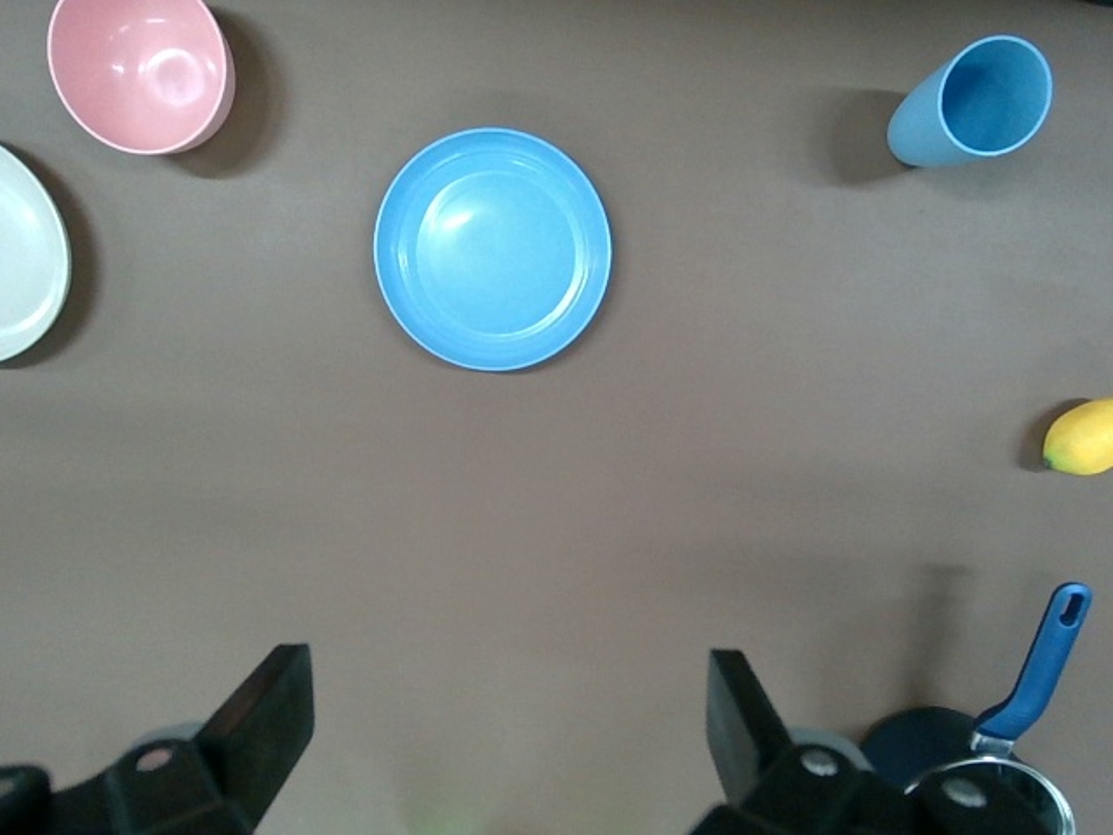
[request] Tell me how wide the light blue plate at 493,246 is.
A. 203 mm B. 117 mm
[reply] A. 203 mm
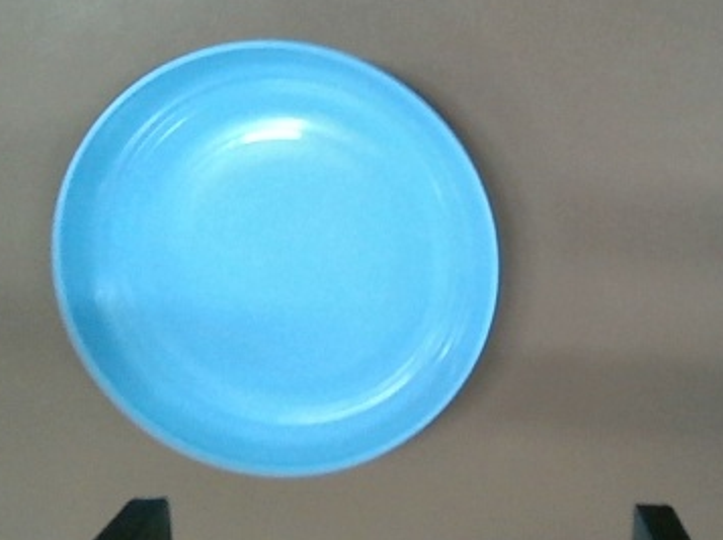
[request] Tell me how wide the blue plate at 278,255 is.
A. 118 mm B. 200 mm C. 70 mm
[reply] B. 200 mm
